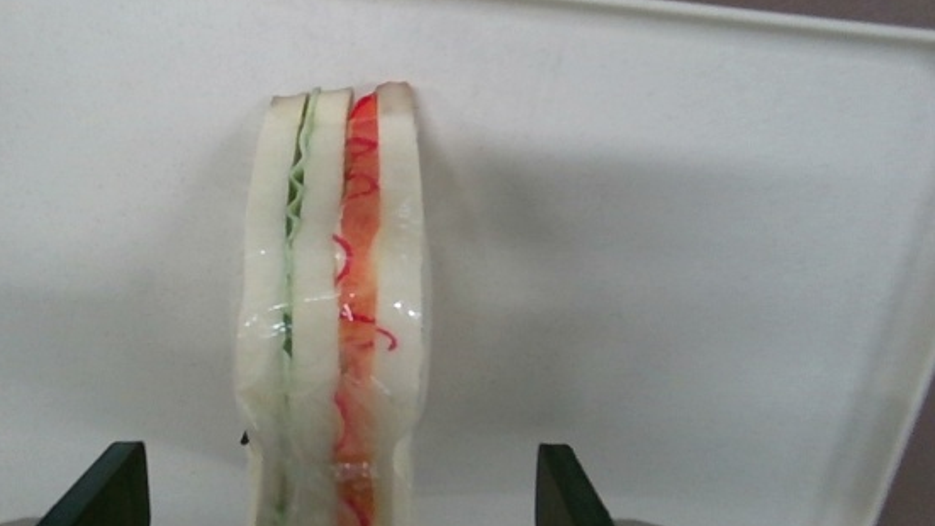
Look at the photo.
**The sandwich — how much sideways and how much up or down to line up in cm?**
Left by 0.4 cm, up by 2.4 cm

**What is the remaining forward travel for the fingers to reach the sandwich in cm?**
Around 0.5 cm

